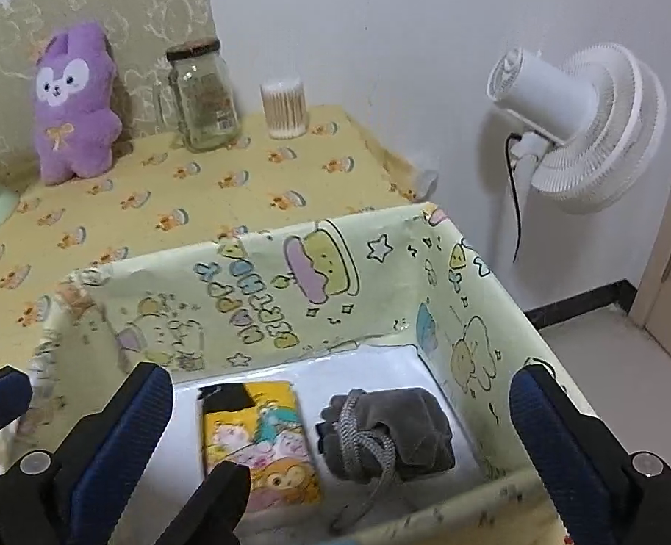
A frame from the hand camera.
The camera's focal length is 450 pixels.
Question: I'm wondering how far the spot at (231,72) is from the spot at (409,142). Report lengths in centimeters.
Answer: 32.7 cm.

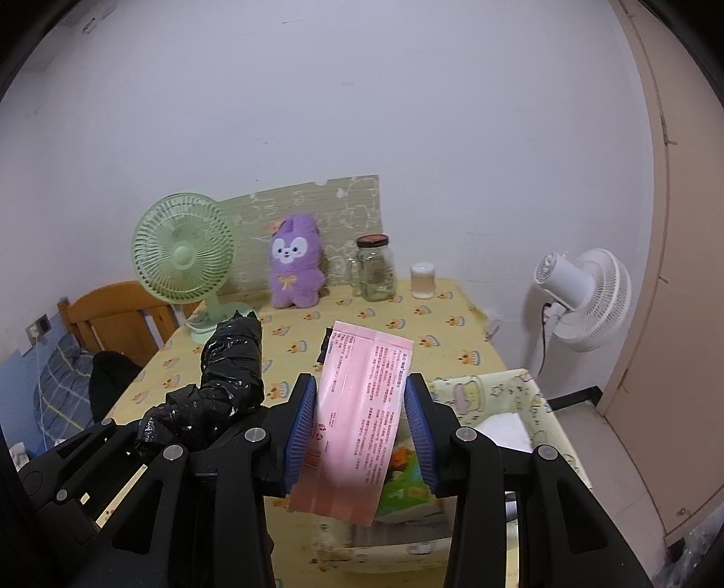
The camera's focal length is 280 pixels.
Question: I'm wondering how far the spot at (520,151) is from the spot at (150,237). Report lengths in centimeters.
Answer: 87.3 cm.

